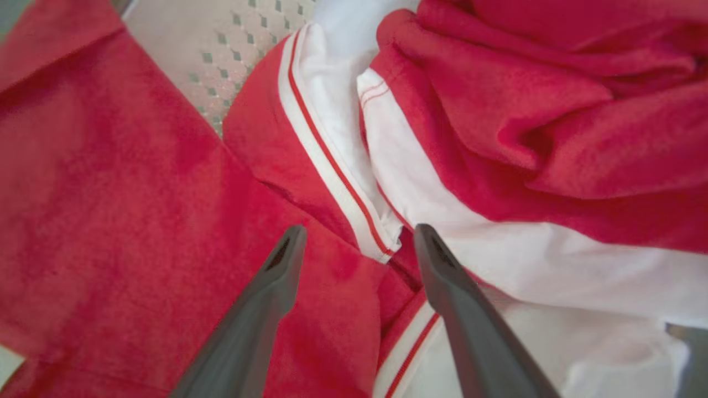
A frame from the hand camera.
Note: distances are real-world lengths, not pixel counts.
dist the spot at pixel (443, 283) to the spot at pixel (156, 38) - 16.2 cm
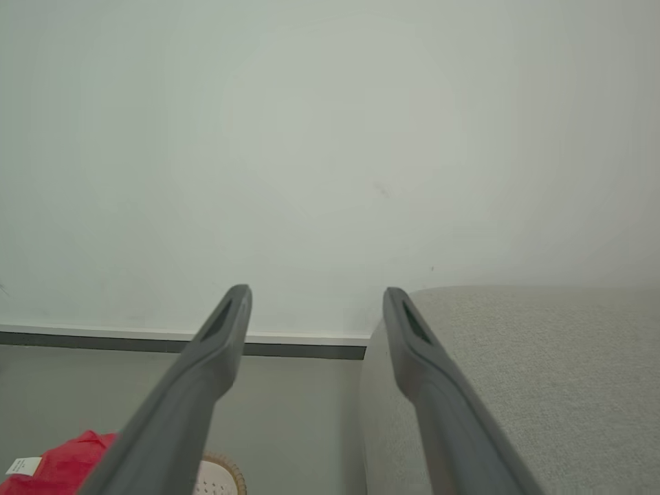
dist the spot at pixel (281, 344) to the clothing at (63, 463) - 46.2 cm
